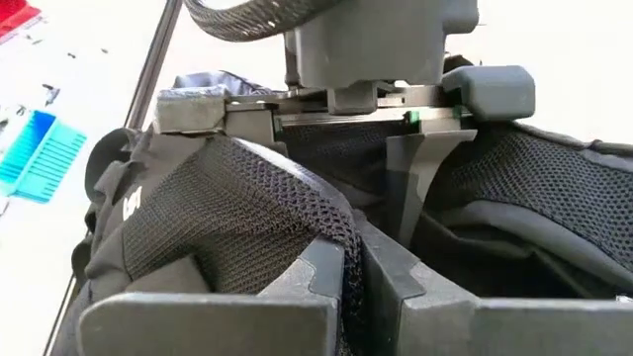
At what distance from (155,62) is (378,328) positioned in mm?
635

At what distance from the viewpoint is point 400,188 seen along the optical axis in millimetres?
170

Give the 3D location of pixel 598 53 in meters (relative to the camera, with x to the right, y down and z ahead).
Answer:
(0.226, -0.103, 0.256)

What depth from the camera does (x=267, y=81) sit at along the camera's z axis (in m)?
0.420

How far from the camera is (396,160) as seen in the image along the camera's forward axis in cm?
17.5

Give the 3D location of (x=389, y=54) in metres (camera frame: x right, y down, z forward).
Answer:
(0.023, -0.042, 0.107)

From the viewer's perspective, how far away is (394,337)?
0.202 feet

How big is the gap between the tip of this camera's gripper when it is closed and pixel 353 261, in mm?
23

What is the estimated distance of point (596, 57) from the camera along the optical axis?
25.5 centimetres

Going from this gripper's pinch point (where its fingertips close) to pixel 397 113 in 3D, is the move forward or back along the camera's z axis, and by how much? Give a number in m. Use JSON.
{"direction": "forward", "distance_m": 0.060}

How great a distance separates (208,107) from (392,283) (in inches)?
5.06

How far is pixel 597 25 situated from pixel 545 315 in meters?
0.343

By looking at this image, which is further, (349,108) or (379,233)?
(349,108)

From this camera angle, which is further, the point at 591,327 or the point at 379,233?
the point at 379,233

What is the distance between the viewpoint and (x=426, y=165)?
16.4 centimetres

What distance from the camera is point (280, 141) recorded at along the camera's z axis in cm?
16.9

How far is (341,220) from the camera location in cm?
9.5

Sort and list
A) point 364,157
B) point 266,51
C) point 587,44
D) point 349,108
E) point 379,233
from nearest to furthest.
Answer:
1. point 379,233
2. point 349,108
3. point 364,157
4. point 587,44
5. point 266,51

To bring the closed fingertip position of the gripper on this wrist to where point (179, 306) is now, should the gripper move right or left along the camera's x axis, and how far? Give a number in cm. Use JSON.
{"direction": "left", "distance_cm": 2.5}

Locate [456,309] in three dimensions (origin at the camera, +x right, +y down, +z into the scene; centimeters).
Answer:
(1.7, 1.6, 3.9)

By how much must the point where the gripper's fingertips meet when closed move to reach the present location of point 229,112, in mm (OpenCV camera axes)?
(-55, -54, 51)

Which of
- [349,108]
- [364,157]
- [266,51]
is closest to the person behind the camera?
[349,108]

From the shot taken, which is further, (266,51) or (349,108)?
(266,51)

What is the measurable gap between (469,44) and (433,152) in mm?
215

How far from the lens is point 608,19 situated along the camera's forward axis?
0.264m
